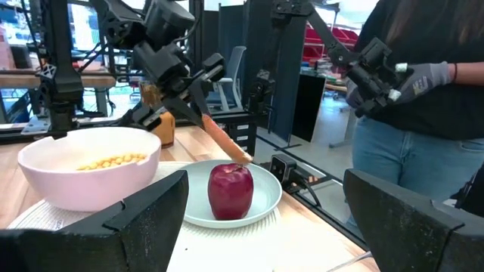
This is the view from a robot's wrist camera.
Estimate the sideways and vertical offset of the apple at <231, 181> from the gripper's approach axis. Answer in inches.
Shift 1.1 in left and 4.3 in down.
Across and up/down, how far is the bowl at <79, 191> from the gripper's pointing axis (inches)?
Move the gripper 8.7 in left and 4.5 in down.
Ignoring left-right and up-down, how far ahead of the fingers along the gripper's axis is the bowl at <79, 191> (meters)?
Around 0.170 m forward.
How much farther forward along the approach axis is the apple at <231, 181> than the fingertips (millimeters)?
190 mm forward.
